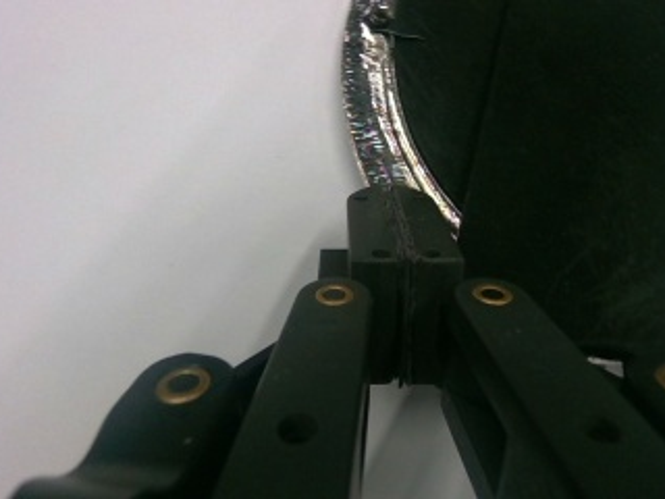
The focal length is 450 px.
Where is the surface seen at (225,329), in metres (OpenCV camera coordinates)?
(-0.028, 0.021, 0.119)

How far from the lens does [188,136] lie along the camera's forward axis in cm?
14.3

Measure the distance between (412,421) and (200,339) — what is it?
57 mm

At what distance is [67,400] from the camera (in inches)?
4.50

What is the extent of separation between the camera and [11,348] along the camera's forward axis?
0.120 m

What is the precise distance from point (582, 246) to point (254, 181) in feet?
0.307

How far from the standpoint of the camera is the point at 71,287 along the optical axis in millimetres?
126

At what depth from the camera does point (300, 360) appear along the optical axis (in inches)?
2.45

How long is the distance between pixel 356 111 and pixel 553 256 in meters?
0.069

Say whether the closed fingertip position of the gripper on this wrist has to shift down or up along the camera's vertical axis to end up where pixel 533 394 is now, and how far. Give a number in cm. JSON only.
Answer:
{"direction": "down", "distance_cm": 2.3}

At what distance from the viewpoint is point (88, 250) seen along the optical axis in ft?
0.425

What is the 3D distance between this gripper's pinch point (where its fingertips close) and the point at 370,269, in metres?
0.029

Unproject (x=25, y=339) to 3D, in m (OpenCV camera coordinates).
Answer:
(-0.079, 0.023, 0.121)

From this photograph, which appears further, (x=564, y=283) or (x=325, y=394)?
(x=564, y=283)

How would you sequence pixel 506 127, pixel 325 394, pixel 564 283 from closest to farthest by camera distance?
pixel 325 394 → pixel 564 283 → pixel 506 127

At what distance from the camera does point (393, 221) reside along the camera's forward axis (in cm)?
9.3

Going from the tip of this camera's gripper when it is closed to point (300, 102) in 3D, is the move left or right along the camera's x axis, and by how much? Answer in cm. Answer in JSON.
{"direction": "left", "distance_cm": 2.1}

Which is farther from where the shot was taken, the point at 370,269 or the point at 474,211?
the point at 474,211

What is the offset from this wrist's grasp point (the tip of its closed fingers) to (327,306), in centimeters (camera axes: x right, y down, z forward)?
(-1.2, 1.4, -3.4)

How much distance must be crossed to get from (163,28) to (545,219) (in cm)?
14.3

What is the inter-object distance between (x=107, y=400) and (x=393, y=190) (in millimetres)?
87

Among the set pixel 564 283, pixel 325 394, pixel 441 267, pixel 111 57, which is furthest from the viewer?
pixel 111 57

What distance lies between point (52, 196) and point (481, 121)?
0.425 ft

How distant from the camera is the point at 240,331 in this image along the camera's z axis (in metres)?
0.119

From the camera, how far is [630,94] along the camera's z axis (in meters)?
0.138

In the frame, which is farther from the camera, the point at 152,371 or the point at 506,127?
the point at 506,127

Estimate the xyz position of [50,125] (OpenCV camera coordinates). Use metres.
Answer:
(-0.089, -0.039, 0.147)
